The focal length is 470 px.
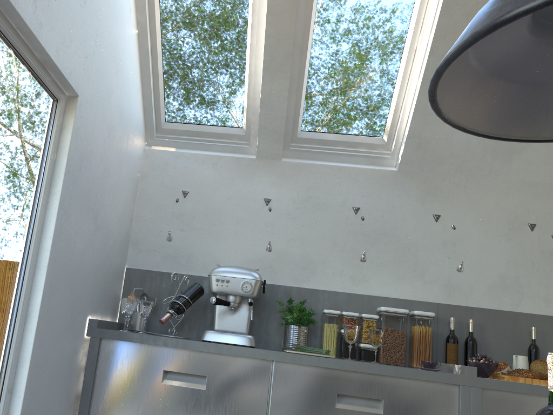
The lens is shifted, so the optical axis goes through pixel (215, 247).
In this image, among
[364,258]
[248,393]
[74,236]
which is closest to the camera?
[74,236]

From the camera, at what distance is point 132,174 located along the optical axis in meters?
3.23

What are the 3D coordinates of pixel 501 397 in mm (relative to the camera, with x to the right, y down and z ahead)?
(1445, 770, 2423)

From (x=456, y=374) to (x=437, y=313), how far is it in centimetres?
57

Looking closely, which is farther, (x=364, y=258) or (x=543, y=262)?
(x=543, y=262)

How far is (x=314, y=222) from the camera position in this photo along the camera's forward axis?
323 cm

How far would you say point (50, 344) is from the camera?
2.20 m

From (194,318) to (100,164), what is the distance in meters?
1.19

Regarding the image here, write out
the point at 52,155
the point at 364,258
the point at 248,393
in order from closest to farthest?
the point at 52,155
the point at 248,393
the point at 364,258

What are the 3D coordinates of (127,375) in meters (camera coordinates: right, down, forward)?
(-0.50, 0.70, 2.60)

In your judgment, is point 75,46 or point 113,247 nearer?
point 75,46

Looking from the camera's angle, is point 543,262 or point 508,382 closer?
point 508,382

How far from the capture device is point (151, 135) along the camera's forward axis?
136 inches

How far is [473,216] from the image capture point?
3.15 m

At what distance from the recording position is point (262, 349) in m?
2.54

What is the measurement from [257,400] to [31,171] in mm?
1591

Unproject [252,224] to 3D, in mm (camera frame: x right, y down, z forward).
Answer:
(239, -161, 3264)

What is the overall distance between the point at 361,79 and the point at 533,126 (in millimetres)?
2415

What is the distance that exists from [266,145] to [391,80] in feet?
2.99

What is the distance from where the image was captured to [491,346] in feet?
9.76

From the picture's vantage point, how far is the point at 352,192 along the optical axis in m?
3.25

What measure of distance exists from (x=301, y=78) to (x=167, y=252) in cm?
148

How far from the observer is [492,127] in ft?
2.93
